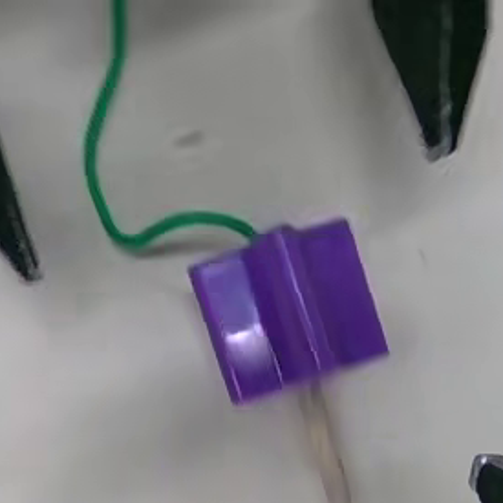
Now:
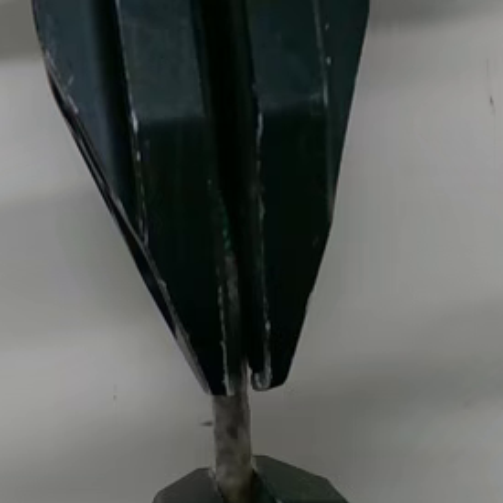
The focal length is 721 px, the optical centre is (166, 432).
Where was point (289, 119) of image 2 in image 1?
moved
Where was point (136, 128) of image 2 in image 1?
moved
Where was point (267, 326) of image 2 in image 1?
moved
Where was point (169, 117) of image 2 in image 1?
moved
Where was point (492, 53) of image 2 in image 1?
out of view
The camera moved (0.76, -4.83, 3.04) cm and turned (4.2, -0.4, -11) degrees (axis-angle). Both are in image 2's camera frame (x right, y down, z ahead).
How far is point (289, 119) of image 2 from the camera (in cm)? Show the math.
Match in image 1: it moved, so can't triangulate
Estimated depth ≈ 6.8 cm
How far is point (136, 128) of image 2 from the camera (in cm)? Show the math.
Match in image 1: it moved, so can't triangulate
Estimated depth ≈ 6.6 cm
